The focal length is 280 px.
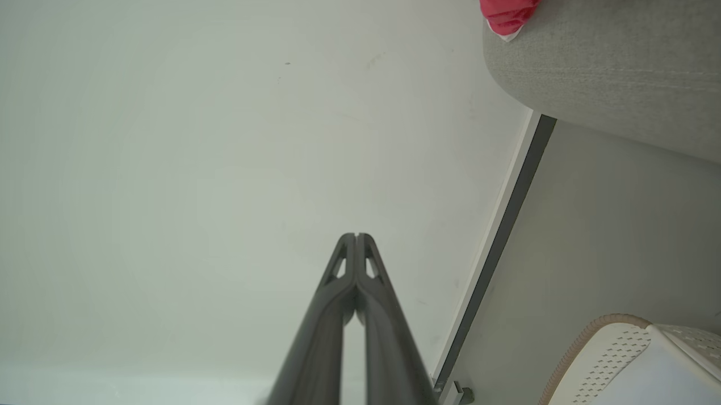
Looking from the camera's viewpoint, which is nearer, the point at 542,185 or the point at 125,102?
the point at 125,102

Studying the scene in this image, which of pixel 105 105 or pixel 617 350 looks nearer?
pixel 617 350

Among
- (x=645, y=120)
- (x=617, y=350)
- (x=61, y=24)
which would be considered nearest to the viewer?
(x=645, y=120)

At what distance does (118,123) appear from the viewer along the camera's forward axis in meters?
0.569

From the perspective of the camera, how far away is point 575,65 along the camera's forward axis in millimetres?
209

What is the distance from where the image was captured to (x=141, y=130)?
57.7 centimetres

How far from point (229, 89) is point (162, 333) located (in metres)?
0.764

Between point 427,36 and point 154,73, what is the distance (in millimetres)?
529

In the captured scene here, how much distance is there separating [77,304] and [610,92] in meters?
1.207

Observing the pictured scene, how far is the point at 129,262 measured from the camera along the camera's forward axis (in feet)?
2.304

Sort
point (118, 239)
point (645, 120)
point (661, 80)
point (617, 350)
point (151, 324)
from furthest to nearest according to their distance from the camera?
point (151, 324), point (118, 239), point (617, 350), point (645, 120), point (661, 80)

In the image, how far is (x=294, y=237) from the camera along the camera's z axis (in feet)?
2.290

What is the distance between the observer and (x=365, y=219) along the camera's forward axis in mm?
690

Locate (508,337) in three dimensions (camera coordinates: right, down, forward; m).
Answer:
(0.399, 0.363, 0.712)

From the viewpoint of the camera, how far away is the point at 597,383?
36.4 centimetres

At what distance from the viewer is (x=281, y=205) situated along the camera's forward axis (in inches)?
26.08

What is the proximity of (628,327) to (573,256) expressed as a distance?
10.72 inches

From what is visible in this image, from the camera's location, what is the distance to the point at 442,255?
0.748m

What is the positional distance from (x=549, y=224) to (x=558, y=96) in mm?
482

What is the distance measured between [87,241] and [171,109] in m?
0.434

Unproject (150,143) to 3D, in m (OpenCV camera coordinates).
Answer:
(-0.450, -0.126, 0.589)

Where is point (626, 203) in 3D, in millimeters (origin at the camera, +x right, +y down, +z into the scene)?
(459, 1, 462)

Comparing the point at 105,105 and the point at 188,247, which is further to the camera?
the point at 188,247
